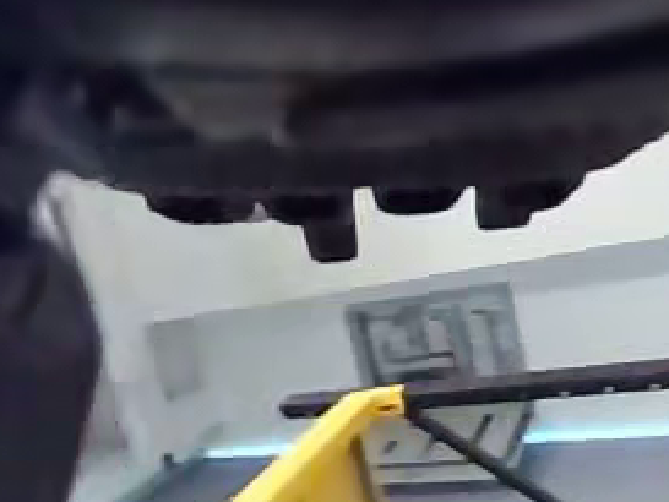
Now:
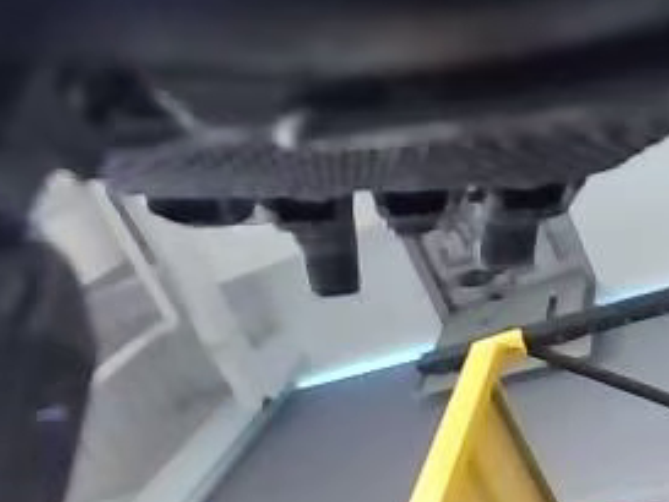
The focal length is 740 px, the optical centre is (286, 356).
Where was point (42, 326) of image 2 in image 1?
on the gripper
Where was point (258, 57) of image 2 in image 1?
on the gripper
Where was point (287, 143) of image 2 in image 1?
on the gripper
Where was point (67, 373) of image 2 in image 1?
on the gripper
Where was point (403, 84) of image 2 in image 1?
on the gripper
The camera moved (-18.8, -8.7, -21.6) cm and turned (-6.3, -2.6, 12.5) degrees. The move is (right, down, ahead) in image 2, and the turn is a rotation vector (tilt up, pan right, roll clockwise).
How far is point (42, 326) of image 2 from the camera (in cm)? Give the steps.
Match in image 1: it moves with the camera, so can't triangulate
Depth ≈ 5.2 cm
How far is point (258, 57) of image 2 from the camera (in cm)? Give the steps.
Match in image 1: it moves with the camera, so can't triangulate
Depth ≈ 5.0 cm
